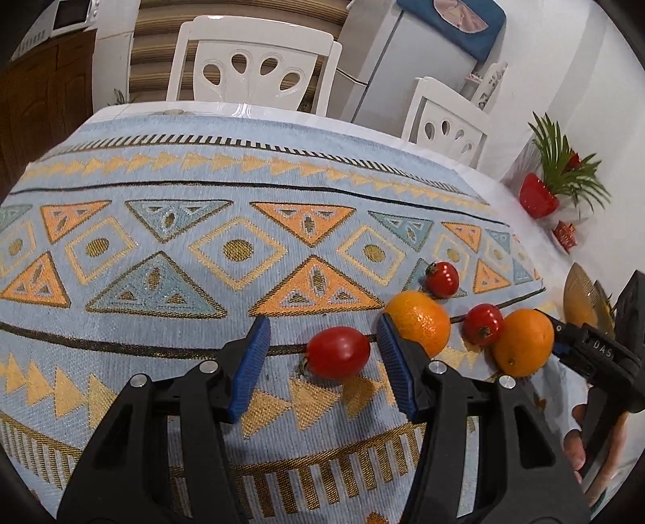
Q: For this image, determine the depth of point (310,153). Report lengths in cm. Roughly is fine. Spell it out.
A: twenty-six centimetres
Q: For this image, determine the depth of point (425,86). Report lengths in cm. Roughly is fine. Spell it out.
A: forty-seven centimetres
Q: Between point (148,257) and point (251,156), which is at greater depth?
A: point (251,156)
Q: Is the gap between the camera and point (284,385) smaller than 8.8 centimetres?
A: no
